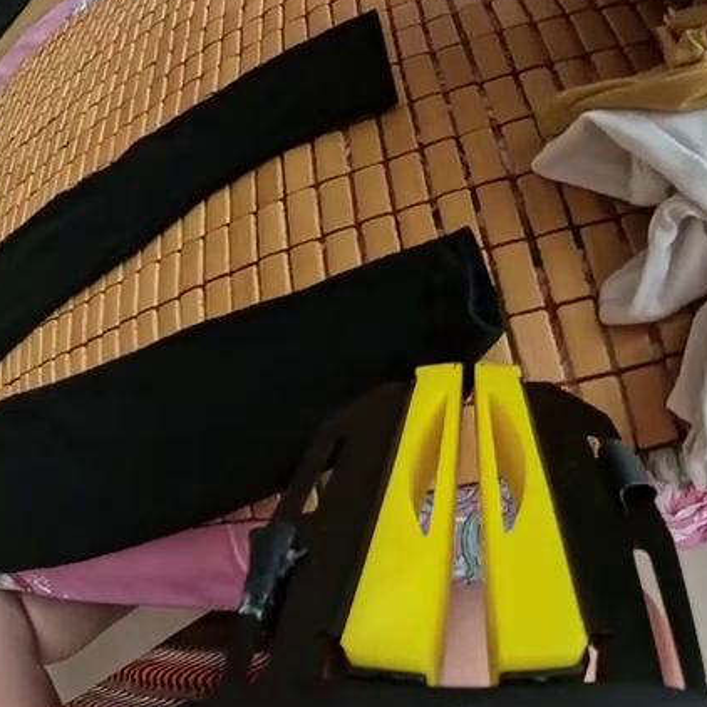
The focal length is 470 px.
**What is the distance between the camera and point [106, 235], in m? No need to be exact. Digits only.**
0.46

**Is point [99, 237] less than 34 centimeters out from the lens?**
nope

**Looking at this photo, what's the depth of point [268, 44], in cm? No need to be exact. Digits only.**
43

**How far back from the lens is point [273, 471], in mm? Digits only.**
315

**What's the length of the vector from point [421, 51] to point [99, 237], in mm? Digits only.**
360

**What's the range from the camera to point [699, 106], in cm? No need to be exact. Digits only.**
17

